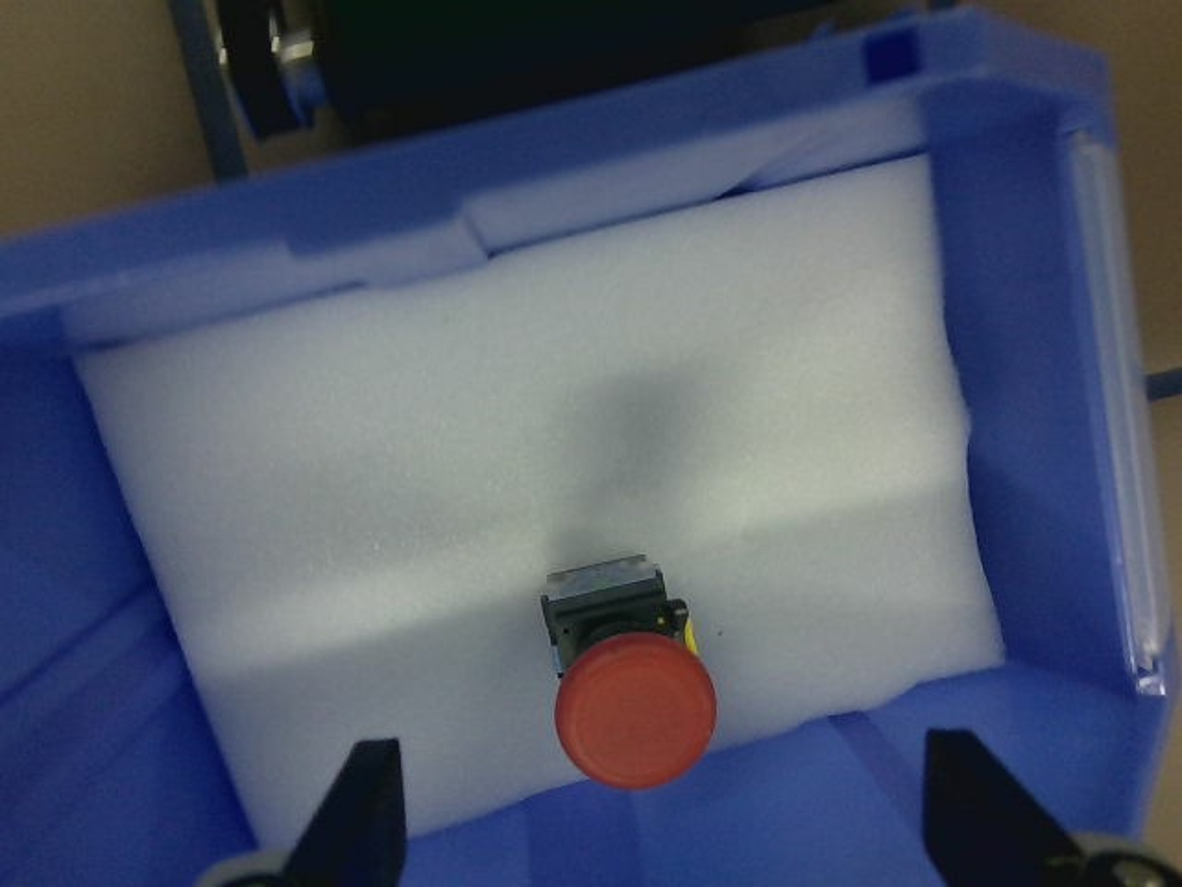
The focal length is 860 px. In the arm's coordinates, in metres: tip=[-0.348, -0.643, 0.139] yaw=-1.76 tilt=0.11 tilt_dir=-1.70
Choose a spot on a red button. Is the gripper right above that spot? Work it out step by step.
Red button: pixel (634, 710)
Spot straight below the gripper: (629, 680)
Offset right in the picture ≈ 0.000 m
Offset up in the picture ≈ -0.007 m
Picture right, in the arm's axes = (cos(yaw), sin(yaw)) = (cos(-1.76), sin(-1.76)) = (-0.188, -0.982)
Picture up, in the arm's axes = (-sin(yaw), cos(yaw)) = (0.982, -0.188)
Move = offset right × picture right + offset up × picture up = 0.000 × (-0.188, -0.982) + (-0.007) × (0.982, -0.188) = (-0.007, 0.001) m
Target = tip + move = (-0.348, -0.643) + (-0.007, 0.001) = (-0.355, -0.642) m
Distance to move = √((-0.007)² + 0.001²) = 0.007 m
Lined up (within 0.02 m)? 0.007 < 0.02, so yes
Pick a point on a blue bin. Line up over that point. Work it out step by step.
Blue bin: pixel (117, 793)
Spot straight below the gripper: (629, 680)
Offset right in the picture ≈ -0.133 m
Offset up in the picture ≈ -0.039 m
Picture right, in the arm's axes = (cos(yaw), sin(yaw)) = (cos(-1.76), sin(-1.76)) = (-0.188, -0.982)
Picture up, in the arm's axes = (-sin(yaw), cos(yaw)) = (0.982, -0.188)
Move = offset right × picture right + offset up × picture up = -0.133 × (-0.188, -0.982) + (-0.039) × (0.982, -0.188) = (-0.013, 0.138) m
Target = tip + move = (-0.348, -0.643) + (-0.013, 0.138) = (-0.361, -0.505) m
Distance to move = √((-0.013)² + 0.138²) = 0.139 m
Lined up before the move (within 0.02 m)? 0.139 ≥ 0.02, so no
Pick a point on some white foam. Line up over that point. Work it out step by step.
White foam: pixel (711, 388)
Spot straight below the gripper: (629, 680)
Offset right in the picture ≈ 0.038 m
Offset up in the picture ≈ 0.063 m
Picture right, in the arm's axes = (cos(yaw), sin(yaw)) = (cos(-1.76), sin(-1.76)) = (-0.188, -0.982)
Picture up, in the arm's axes = (-sin(yaw), cos(yaw)) = (0.982, -0.188)
Move = offset right × picture right + offset up × picture up = 0.038 × (-0.188, -0.982) + 0.063 × (0.982, -0.188) = (0.055, -0.049) m
Target = tip + move = (-0.348, -0.643) + (0.055, -0.049) = (-0.293, -0.692) m
Distance to move = √(0.055² + (-0.049)²) = 0.074 m
Lined up before the move (within 0.02 m)? 0.074 ≥ 0.02, so no
